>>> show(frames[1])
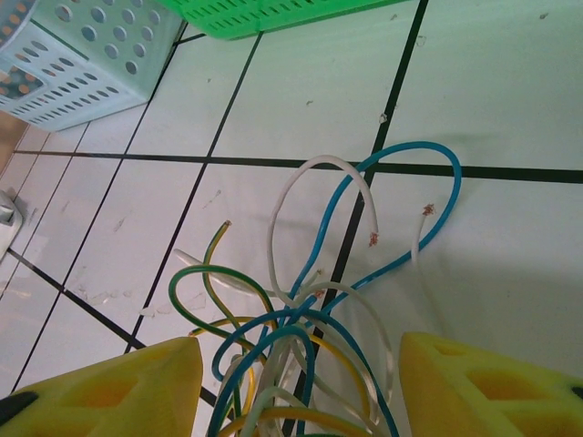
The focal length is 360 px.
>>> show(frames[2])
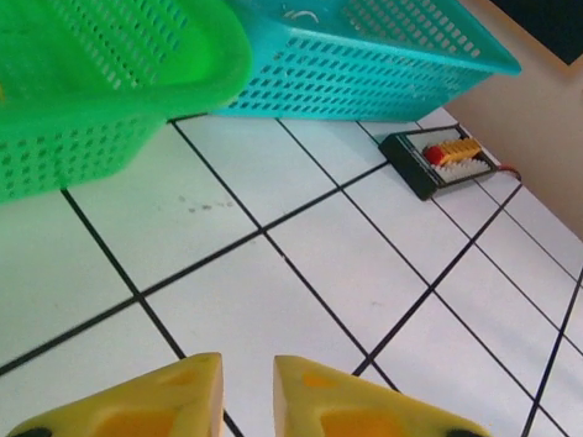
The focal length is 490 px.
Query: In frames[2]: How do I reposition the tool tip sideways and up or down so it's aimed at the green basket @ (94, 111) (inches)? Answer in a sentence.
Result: Correction is 2.0 in left and 1.0 in up.
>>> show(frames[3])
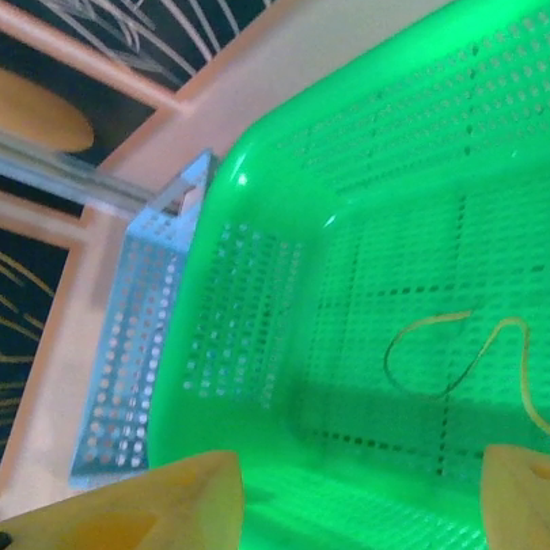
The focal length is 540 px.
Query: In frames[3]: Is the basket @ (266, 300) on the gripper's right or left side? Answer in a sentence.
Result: That's left.
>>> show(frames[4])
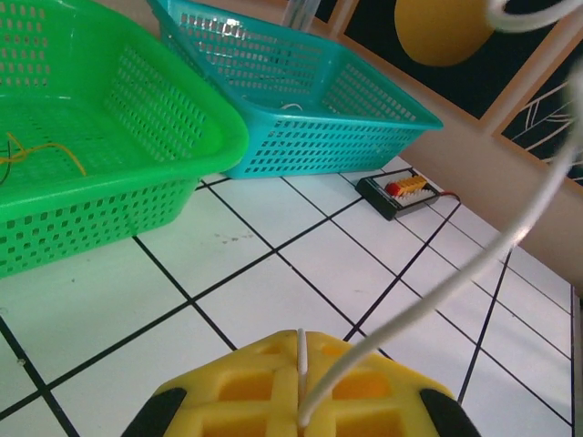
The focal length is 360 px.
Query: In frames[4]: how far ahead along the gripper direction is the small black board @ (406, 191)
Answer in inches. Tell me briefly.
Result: About 15.8 in along the axis.
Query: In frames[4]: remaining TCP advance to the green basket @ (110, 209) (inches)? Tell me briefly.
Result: 5.2 in from the fingertips.
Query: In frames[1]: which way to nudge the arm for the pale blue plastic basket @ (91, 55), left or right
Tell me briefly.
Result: Left, as far as I can tell.
